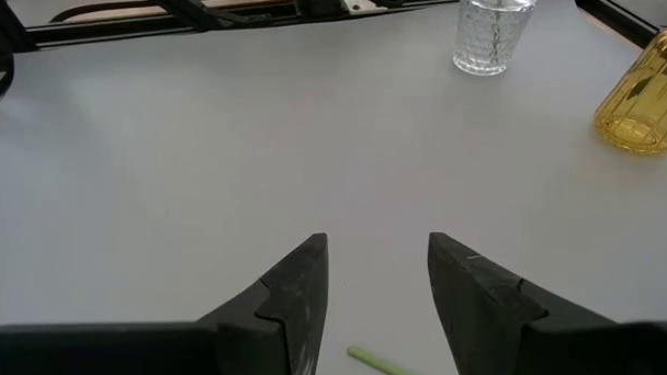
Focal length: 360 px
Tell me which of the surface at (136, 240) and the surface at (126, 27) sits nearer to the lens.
surface at (136, 240)
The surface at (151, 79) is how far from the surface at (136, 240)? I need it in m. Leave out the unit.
0.218
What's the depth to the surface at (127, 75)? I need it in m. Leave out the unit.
0.412
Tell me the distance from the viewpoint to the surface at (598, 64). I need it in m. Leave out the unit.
0.391
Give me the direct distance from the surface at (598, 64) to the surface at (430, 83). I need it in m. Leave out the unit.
0.198
